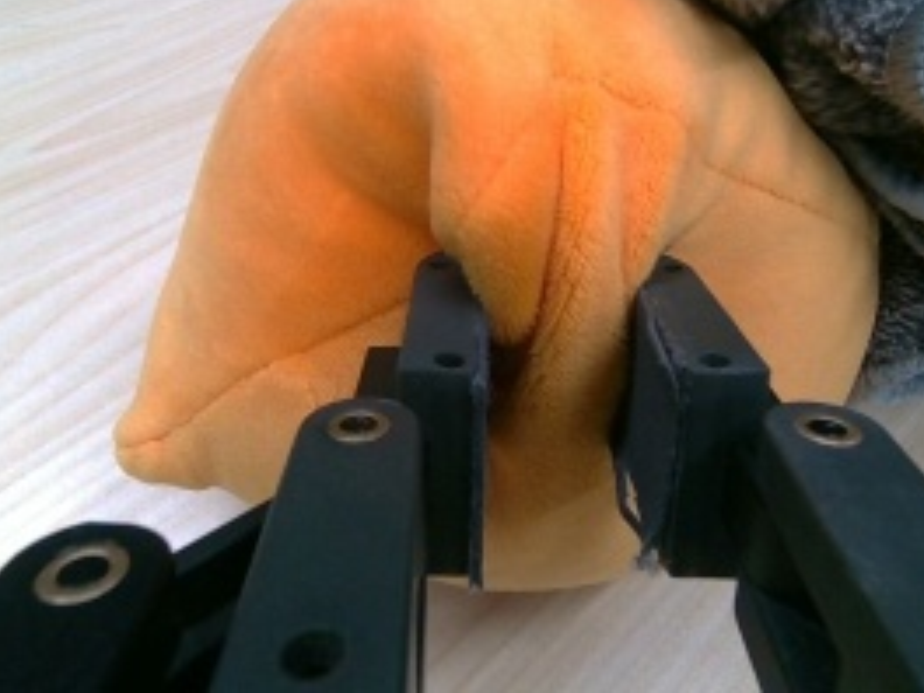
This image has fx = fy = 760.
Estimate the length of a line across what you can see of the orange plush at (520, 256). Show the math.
Physical span ~ 11.4 cm
Endpoints: (209, 157), (858, 365)
Apparent span = sqrt((858 - 209)**2 + (365 - 157)**2) = 682 px
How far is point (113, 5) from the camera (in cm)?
30.6
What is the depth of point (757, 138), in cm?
10.6
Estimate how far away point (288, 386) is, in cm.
11.4
